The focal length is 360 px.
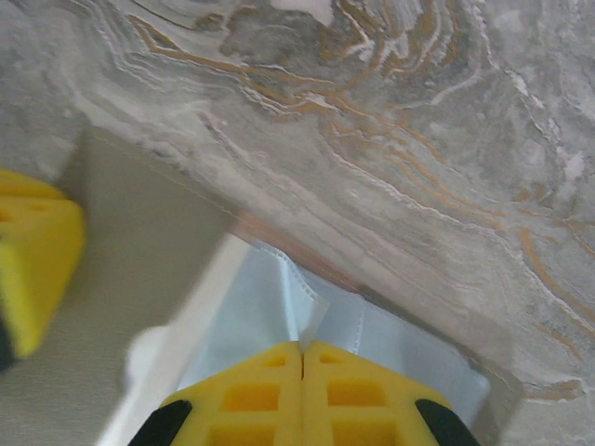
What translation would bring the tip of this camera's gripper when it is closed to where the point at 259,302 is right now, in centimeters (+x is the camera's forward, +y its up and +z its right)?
(2.2, 1.0, -1.3)

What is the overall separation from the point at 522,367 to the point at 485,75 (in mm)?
94

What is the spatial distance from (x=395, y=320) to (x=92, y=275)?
9.8cm

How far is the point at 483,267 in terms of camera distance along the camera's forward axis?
115mm

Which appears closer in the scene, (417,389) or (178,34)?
(417,389)

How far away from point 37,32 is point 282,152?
95mm

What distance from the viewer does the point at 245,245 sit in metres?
0.117

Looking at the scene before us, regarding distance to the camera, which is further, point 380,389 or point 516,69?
point 516,69

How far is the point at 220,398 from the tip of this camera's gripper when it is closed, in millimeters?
31

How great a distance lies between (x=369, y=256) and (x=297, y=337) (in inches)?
1.33

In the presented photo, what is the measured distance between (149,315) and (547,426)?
129 millimetres

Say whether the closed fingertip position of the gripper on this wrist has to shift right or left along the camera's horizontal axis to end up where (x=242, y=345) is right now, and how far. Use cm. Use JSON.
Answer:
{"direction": "left", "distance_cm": 1.9}

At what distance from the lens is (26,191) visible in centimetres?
10.2

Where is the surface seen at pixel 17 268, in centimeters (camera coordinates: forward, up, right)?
(7.9, -1.0, -6.2)

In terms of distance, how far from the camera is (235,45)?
0.399 feet

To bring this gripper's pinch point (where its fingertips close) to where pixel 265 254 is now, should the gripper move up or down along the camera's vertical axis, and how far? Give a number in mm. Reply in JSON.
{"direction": "up", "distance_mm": 26}

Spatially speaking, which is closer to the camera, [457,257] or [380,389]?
[380,389]

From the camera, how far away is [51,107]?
0.122m

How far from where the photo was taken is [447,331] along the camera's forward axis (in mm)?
113

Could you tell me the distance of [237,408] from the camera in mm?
72

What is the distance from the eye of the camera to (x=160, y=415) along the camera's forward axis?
2.37 inches

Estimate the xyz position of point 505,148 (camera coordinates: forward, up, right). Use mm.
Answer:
(117, 24, 67)

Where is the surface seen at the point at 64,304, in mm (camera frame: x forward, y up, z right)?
(117, -26, -76)

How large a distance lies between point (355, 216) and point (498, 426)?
78 mm

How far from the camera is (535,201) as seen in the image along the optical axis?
0.379 feet
